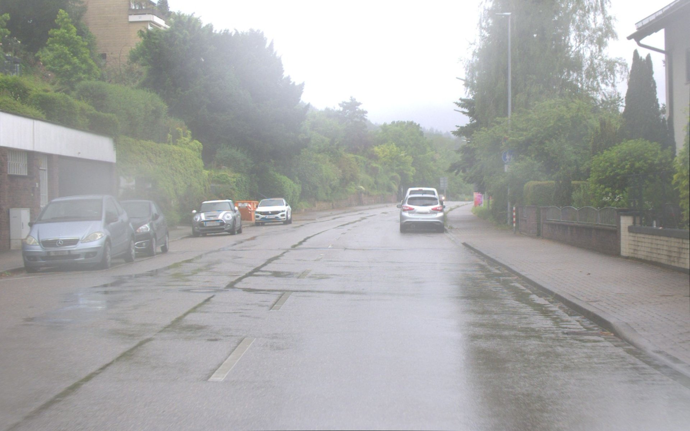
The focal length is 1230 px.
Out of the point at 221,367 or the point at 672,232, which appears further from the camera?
the point at 672,232

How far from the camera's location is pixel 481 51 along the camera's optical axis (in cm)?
6186

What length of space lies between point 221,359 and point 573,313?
258 inches

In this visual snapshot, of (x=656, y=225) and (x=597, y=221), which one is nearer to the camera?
(x=656, y=225)

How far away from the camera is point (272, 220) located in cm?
6738

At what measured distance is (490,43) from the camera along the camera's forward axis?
6327 cm

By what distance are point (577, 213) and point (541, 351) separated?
2262 cm

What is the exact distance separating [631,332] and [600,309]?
2146 mm

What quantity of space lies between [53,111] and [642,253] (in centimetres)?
2244

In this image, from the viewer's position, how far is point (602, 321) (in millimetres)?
15022

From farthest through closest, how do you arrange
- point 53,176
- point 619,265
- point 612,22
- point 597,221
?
point 612,22
point 53,176
point 597,221
point 619,265

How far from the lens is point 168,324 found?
1414cm

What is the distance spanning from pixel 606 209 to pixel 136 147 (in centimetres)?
2982

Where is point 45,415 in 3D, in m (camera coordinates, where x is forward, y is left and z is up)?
(8.49, 2.05, -1.40)

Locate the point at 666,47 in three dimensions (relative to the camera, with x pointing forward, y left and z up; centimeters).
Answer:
(3801, -1000, 501)

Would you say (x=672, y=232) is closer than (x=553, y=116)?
Yes

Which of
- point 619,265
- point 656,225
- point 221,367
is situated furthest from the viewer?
point 656,225

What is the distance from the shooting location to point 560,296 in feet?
60.2

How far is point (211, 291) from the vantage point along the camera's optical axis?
62.7 feet

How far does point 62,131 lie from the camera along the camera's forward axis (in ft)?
124

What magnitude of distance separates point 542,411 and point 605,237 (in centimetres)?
2110

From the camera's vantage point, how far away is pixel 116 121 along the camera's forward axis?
45703 mm

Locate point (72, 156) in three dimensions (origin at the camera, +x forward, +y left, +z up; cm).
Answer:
(3897, 857, 173)
